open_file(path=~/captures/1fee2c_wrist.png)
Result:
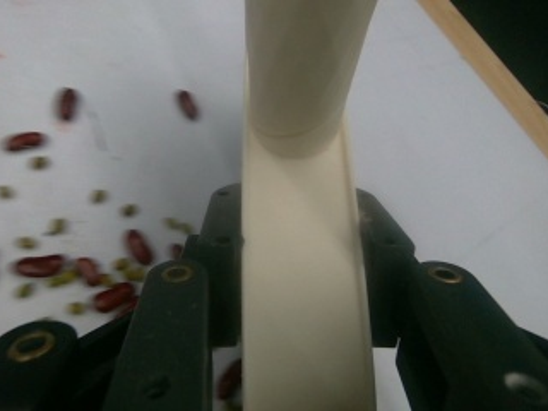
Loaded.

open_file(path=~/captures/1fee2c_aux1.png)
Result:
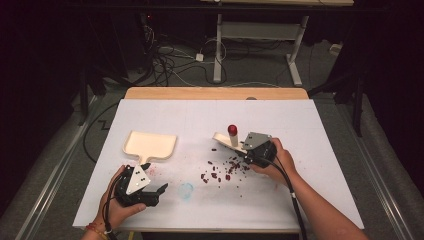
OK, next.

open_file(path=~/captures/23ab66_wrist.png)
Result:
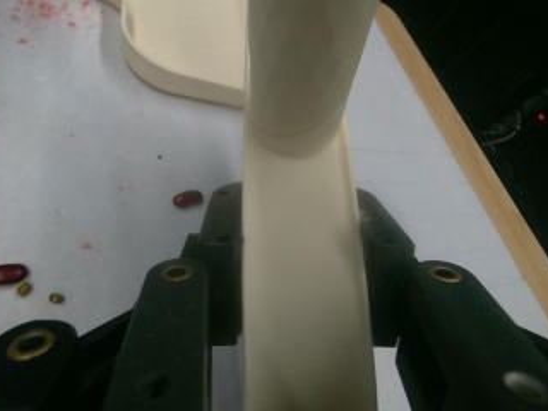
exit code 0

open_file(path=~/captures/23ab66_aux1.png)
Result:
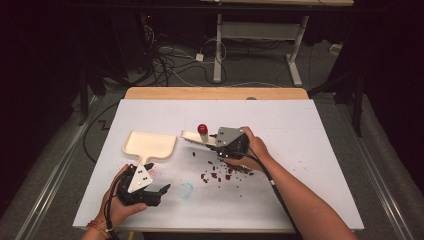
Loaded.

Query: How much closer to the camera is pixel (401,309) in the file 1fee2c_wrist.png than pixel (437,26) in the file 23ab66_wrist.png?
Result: 113.7 centimeters.
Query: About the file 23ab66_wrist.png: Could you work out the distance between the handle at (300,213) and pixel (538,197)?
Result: About 175.9 centimeters.
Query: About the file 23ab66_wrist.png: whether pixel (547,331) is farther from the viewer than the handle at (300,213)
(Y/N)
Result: Y.
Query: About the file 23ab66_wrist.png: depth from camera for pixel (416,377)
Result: About 6.8 centimeters.
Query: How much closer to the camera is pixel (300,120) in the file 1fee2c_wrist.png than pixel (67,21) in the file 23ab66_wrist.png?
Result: 12.5 centimeters.
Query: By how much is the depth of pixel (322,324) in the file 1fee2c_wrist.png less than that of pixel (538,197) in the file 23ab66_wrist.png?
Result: 143.1 centimeters.
